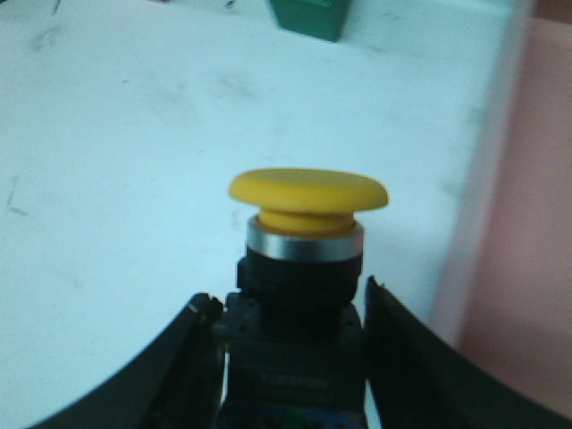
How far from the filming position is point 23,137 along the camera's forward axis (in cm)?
36.3

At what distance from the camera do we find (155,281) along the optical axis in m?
0.329

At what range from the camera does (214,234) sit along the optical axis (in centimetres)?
32.7

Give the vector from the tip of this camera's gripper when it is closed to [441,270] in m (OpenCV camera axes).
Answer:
(0.103, 0.012, 0.180)

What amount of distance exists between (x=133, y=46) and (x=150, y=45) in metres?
0.015

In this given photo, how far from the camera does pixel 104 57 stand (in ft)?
1.183

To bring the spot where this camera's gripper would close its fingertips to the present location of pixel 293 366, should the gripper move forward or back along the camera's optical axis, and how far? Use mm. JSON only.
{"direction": "back", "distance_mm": 21}

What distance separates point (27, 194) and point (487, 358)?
1.179 feet

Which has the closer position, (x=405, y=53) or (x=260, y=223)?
(x=260, y=223)

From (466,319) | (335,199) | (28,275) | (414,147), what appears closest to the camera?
(335,199)

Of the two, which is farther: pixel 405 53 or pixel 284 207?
pixel 405 53

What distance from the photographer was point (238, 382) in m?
0.094

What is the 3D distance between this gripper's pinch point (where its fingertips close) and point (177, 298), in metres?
0.227

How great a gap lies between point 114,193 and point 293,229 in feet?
0.924

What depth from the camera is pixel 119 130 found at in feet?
1.147

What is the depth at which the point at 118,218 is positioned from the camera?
0.340 metres

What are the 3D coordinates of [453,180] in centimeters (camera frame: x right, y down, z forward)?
(11.7, -1.6, 30.3)

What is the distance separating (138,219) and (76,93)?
4.68 inches

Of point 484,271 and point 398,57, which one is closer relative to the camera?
point 484,271

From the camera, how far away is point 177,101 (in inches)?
13.59

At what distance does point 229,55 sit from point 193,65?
1.16 inches

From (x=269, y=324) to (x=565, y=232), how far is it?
262mm

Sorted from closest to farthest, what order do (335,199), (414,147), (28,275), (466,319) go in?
(335,199) → (466,319) → (414,147) → (28,275)

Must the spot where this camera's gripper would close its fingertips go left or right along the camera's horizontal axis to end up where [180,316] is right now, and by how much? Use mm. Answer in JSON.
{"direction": "left", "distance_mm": 26}

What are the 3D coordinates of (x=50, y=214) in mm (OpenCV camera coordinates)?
(-183, 8, 350)

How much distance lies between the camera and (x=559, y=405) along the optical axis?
0.275 meters

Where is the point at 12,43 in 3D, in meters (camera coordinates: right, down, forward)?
(-0.229, -0.136, 0.376)
